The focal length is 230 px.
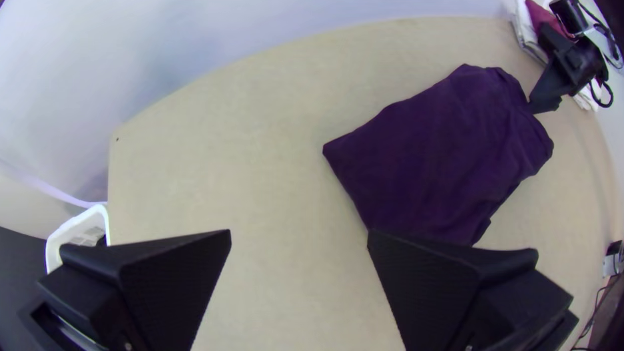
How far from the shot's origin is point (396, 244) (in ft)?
0.27

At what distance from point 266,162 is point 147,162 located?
0.648ft

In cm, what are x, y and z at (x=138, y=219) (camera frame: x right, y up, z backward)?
(-24.6, -6.3, -25.6)

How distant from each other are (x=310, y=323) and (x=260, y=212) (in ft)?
0.43

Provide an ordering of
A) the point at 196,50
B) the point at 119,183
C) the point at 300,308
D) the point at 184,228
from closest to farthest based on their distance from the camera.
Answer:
1. the point at 300,308
2. the point at 184,228
3. the point at 119,183
4. the point at 196,50

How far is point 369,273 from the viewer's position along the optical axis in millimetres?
213

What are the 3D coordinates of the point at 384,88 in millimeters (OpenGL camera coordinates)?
(97, 114, -279)

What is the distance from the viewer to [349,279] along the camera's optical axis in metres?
0.21

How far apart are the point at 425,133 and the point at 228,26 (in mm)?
358

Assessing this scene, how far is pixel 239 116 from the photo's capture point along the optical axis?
0.942 feet

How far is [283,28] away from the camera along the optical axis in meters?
0.37

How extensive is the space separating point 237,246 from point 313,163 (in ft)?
0.41

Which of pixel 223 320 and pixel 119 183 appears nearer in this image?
pixel 223 320

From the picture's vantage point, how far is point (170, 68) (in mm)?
342

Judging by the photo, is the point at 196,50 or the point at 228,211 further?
the point at 196,50

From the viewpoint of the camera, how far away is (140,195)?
267mm

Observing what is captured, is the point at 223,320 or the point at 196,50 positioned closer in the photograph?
the point at 223,320

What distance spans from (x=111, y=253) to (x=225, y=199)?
0.707 ft

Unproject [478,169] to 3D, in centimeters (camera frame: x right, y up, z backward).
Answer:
(19.8, 0.8, -22.0)

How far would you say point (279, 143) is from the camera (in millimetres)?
268

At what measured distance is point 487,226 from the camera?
0.20 metres

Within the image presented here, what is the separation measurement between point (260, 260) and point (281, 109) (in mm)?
183

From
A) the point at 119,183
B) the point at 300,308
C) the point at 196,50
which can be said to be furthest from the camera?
the point at 196,50
